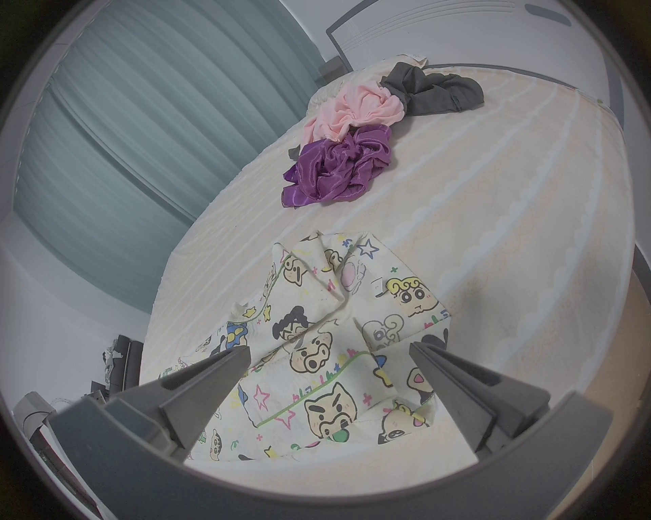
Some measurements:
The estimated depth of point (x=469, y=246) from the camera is one hundred thirty-eight millimetres.
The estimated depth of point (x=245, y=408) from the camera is one hundred fifty-six millimetres.
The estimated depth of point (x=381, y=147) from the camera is two hundred seventeen millimetres.
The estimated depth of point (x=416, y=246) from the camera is one hundred seventy millimetres.
